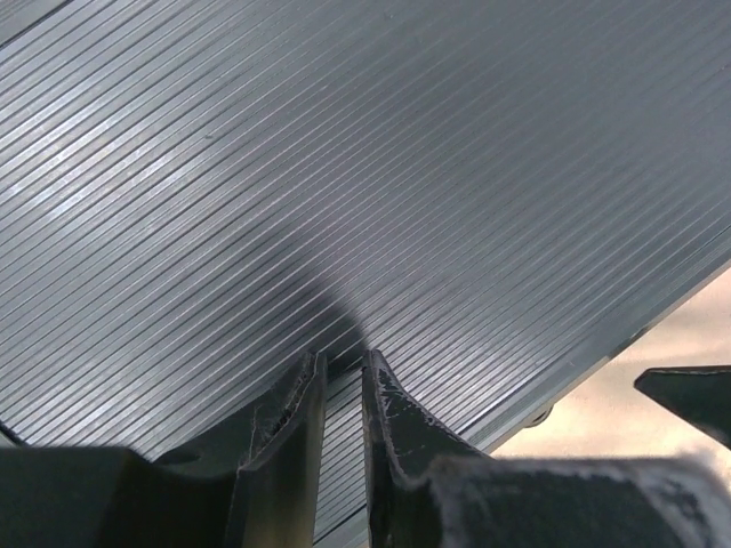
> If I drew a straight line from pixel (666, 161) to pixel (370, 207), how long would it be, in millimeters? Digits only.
102
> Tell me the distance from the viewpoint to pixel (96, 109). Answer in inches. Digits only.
4.9
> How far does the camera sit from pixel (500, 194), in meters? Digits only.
0.153
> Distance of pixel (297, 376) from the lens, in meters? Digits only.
0.117
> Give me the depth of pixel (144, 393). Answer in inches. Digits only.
5.6
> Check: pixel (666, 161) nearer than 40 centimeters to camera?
Yes.
